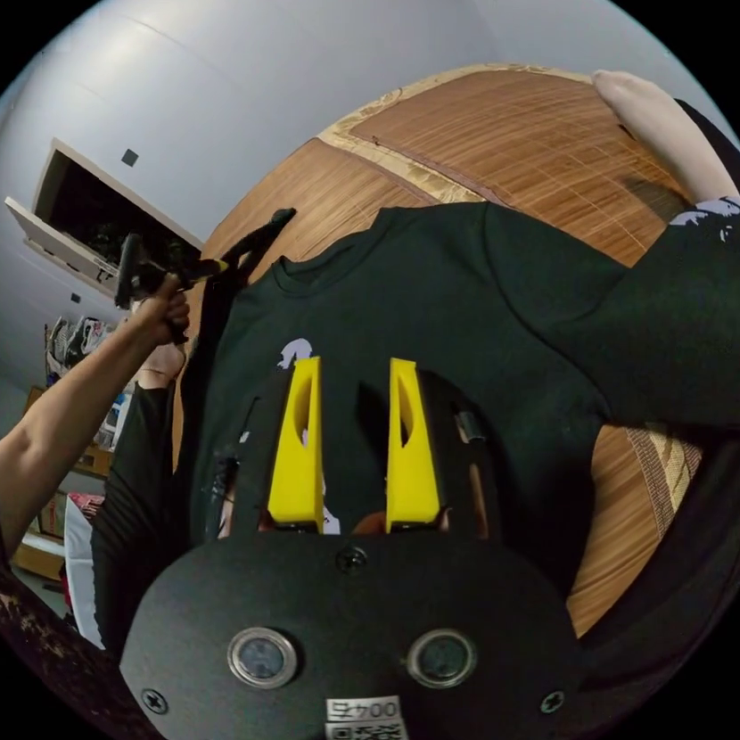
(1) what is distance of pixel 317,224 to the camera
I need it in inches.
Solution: That's 16.8 in.
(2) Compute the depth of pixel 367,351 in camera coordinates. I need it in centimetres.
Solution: It's 24.7 cm away.
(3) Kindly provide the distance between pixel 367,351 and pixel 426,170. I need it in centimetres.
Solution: Estimated: 32.7 cm.
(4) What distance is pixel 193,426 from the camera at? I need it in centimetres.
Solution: Around 39.8 cm.
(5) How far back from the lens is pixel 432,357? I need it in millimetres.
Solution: 207 mm or so.
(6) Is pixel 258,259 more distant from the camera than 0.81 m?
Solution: Nope.
